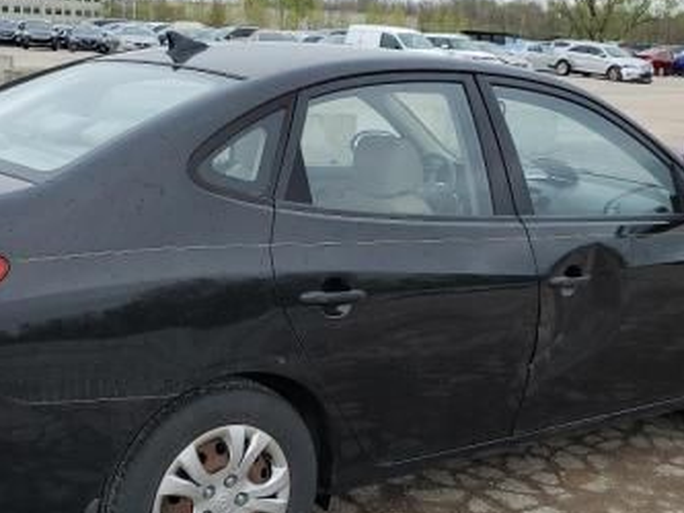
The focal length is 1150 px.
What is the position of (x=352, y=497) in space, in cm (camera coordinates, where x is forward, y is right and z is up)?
(414, 4, -88)

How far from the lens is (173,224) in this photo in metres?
3.01

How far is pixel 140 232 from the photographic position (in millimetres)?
2951

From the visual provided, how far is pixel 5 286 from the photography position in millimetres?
2730

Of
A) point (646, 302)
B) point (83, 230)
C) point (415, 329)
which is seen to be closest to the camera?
point (83, 230)

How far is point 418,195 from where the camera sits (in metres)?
3.64

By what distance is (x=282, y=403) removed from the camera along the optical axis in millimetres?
3220

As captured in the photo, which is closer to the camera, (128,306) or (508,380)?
(128,306)

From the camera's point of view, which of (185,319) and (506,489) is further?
(506,489)

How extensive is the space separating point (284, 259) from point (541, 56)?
46253mm

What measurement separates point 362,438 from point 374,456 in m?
0.10

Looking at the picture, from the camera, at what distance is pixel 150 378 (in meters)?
2.93

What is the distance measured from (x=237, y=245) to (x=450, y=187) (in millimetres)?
912

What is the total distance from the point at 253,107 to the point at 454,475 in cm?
182

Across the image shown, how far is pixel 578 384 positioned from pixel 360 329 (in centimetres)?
106

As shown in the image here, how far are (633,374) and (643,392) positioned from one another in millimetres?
143

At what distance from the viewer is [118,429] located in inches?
114

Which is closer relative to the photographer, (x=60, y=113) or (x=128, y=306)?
(x=128, y=306)

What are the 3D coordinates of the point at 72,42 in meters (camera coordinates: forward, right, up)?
(58.37, -13.66, 10.87)

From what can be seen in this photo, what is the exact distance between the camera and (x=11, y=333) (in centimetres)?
272

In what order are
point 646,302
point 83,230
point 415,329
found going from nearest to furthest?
point 83,230, point 415,329, point 646,302

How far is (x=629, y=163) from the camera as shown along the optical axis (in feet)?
14.3

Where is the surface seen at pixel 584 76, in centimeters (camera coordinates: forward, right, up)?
(4707, 971, 718)
